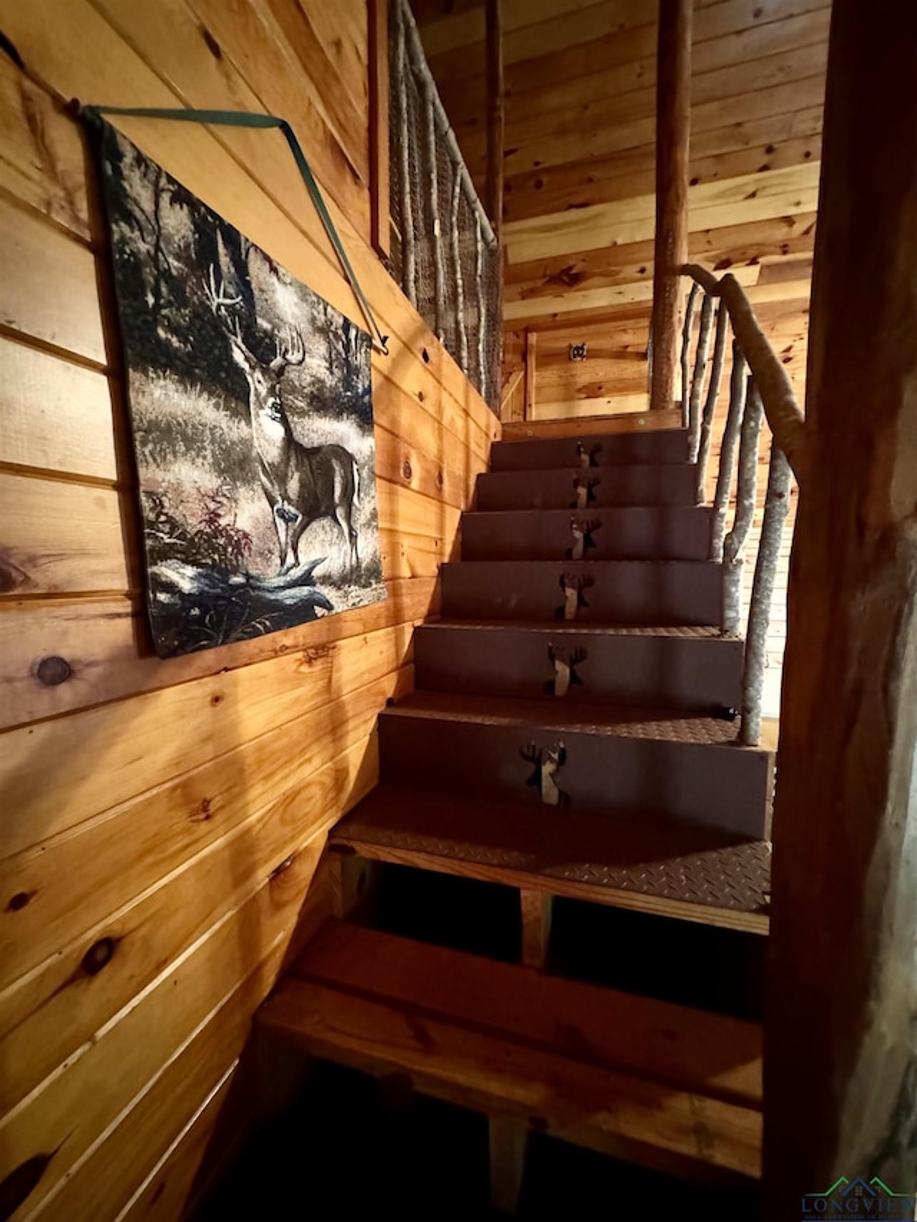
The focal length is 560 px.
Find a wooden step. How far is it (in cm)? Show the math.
Position in the image: (529, 1047)
Opposite edges: (284, 979), (757, 1112)
Size in the image = √((757 - 284)² + (1112 - 979)²) = 491 px
Real size ≈ 90.2 cm
Distance = focal length · real size / size in the image = 560 · 90.2 / 491 = 102.9 cm
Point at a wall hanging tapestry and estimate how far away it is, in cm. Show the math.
Position in the image: (238, 419)
Opposite edges: (105, 122), (290, 625)
Size in the image = √((290 - 105)² + (625 - 122)²) = 536 px
Real size ≈ 91.2 cm
Distance = focal length · real size / size in the image = 560 · 91.2 / 536 = 95.3 cm
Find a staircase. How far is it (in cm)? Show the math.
Position in the image: (566, 814)
Opposite edges: (509, 1204), (601, 436)
Size in the image = √((601 - 509)² + (1204 - 436)²) = 773 px
Real size ≈ 183.8 cm
Distance = focal length · real size / size in the image = 560 · 183.8 / 773 = 133.2 cm
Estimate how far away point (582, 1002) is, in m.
1.10
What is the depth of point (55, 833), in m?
0.74
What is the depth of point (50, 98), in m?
0.71
